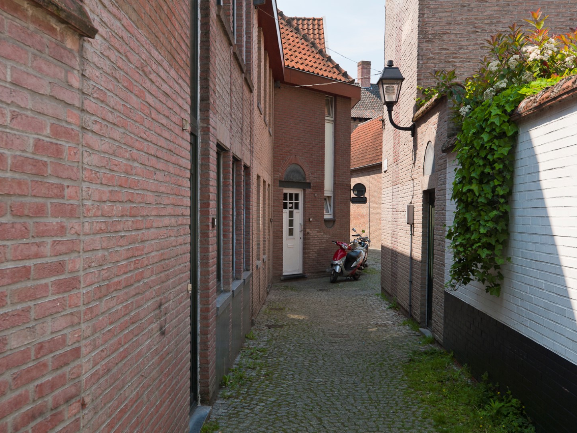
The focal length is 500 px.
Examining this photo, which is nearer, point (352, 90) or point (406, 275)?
point (406, 275)

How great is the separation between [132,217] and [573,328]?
10.0 feet

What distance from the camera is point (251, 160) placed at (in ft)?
28.3

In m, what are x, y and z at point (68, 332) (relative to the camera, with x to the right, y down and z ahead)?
(-0.82, 0.43, 1.88)

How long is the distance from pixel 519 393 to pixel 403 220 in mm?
6202

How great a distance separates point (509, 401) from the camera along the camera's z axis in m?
4.60

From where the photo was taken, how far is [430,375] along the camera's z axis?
602 cm

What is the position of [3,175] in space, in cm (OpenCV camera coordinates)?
(-86, -12, 153)

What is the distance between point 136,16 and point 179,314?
2085mm

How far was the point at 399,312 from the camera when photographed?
10267mm

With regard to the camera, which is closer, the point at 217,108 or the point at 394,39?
the point at 217,108

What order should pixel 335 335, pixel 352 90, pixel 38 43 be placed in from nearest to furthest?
pixel 38 43, pixel 335 335, pixel 352 90

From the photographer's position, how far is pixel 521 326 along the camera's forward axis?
442cm

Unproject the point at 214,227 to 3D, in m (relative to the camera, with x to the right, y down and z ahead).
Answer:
(-0.76, 0.11, 5.12)

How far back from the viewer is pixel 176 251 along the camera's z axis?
3626mm

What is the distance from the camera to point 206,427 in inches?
178

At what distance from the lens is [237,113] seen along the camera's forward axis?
699 cm

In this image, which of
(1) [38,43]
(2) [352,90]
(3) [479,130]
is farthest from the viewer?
(2) [352,90]

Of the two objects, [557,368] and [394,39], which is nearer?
[557,368]

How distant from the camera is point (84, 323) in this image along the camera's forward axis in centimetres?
202

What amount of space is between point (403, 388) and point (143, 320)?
3.85 meters

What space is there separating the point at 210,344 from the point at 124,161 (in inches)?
109

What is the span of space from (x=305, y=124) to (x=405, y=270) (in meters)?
6.81
